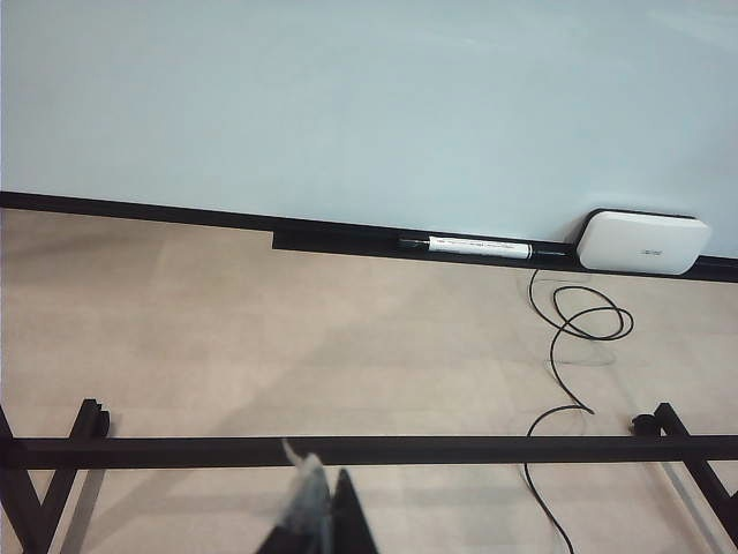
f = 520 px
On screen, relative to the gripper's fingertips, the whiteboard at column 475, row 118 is higher.
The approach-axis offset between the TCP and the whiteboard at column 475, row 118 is 40.0 cm.
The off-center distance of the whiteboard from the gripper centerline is 8.9 cm right.
